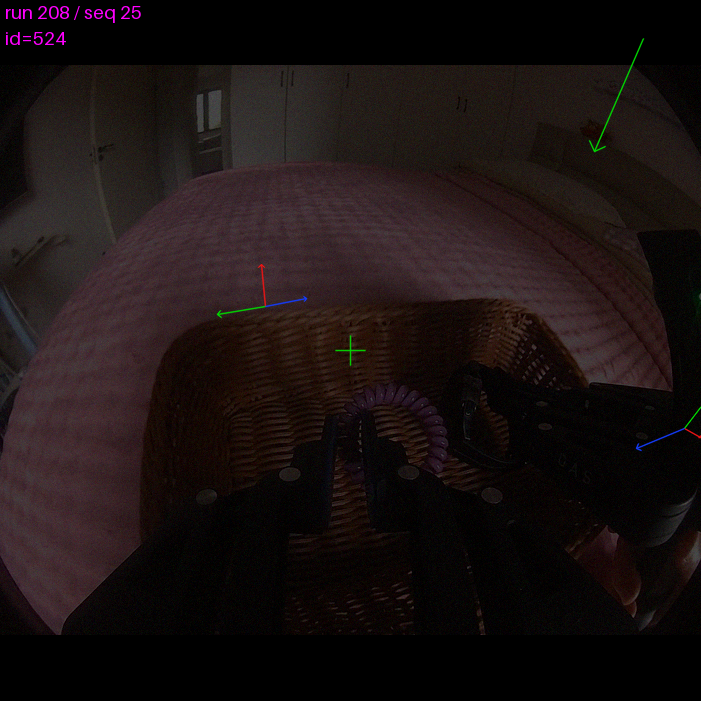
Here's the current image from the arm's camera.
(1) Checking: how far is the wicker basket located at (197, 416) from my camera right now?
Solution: About 136 millimeters
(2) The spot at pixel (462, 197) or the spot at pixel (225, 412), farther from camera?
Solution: The spot at pixel (462, 197)
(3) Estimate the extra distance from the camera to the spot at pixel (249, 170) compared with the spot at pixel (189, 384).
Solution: About 685 millimeters
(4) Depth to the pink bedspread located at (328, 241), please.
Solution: About 365 millimeters
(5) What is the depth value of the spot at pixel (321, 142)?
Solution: About 1373 millimeters
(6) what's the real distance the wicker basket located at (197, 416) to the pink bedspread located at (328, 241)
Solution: About 310 millimeters
